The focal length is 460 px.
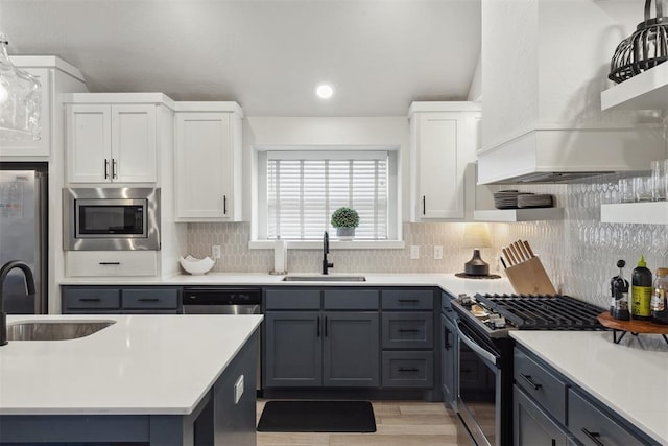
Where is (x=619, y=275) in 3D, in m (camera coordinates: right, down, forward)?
(1.27, 0.23, 2.06)

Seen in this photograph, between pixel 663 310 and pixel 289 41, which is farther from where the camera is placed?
pixel 289 41

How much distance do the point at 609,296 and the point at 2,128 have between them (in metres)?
2.96

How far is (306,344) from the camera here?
354 cm

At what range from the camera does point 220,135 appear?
3.89 m

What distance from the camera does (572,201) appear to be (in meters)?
2.76

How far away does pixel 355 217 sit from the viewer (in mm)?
4238

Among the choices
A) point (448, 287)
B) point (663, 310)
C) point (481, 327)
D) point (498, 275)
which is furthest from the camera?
point (498, 275)

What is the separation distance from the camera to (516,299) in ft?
8.77

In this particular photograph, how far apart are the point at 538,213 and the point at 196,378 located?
2272 mm

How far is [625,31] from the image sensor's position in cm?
197

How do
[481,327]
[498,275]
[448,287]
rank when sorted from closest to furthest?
1. [481,327]
2. [448,287]
3. [498,275]

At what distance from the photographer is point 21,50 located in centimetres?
370

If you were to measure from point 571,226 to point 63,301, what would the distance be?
3.63m

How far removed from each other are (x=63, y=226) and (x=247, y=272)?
1524 millimetres

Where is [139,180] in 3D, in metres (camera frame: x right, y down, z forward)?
(-1.53, -0.34, 3.65)

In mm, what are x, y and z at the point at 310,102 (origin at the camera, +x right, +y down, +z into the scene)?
(-208, -1064, 4109)

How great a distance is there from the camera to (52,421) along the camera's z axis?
1.25 metres

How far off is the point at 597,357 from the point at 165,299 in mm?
2953

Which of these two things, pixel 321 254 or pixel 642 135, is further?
pixel 321 254

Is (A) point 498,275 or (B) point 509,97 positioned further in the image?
(A) point 498,275

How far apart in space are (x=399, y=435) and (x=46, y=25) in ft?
13.0

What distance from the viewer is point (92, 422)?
49.4 inches
